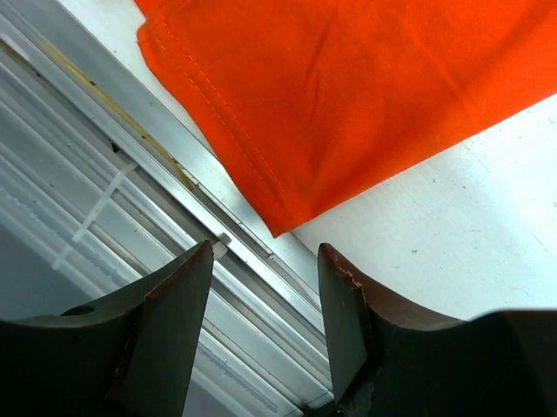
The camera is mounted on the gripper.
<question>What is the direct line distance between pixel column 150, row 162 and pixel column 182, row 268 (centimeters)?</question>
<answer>10.8</answer>
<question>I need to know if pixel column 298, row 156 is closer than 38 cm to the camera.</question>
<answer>Yes</answer>
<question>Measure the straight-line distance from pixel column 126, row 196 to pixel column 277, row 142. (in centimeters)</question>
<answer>9.8</answer>
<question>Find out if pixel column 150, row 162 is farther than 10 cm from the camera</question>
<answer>Yes</answer>
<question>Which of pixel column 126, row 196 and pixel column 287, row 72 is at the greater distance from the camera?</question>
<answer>pixel column 126, row 196</answer>
